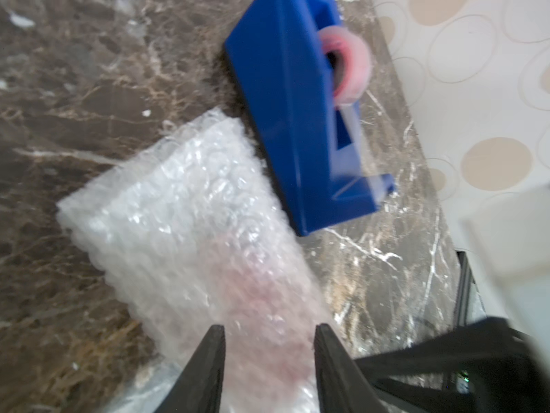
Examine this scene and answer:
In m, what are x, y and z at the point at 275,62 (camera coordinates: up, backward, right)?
(0.086, -0.147, 0.000)

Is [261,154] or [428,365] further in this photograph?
[261,154]

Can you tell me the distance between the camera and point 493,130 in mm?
470

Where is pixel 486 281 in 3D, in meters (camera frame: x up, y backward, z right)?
(-0.169, -0.573, 0.509)

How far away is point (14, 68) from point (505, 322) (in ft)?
0.779

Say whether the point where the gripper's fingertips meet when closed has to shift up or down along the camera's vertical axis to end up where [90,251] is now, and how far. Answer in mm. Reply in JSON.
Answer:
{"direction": "up", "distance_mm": 32}

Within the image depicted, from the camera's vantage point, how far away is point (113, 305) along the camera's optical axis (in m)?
0.103

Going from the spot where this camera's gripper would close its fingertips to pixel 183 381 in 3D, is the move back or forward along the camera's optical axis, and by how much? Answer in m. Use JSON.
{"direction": "back", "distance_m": 0.030}

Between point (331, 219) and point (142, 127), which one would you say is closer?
point (142, 127)

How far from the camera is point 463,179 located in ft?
1.729

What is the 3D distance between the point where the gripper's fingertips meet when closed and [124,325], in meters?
0.067

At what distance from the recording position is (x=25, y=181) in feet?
0.298

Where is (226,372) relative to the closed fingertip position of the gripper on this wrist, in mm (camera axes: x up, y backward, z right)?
(-21, -10, -20)

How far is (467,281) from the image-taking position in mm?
529

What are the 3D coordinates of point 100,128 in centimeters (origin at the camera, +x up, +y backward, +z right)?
(3.6, -11.2, -8.6)

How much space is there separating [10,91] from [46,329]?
92mm

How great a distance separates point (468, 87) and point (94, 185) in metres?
0.630

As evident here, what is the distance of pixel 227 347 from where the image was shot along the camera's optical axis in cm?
10.7

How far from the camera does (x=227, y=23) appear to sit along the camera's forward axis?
183mm

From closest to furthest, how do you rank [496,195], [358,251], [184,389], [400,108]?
[184,389] → [358,251] → [400,108] → [496,195]

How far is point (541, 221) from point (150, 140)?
0.695m

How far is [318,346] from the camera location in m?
0.090

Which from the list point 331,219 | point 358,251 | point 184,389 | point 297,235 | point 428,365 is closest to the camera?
point 184,389

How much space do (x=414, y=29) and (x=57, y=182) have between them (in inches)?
25.24

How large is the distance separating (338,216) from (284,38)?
0.362 ft

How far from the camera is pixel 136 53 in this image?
130 mm

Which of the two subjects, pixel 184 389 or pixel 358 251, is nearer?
pixel 184 389
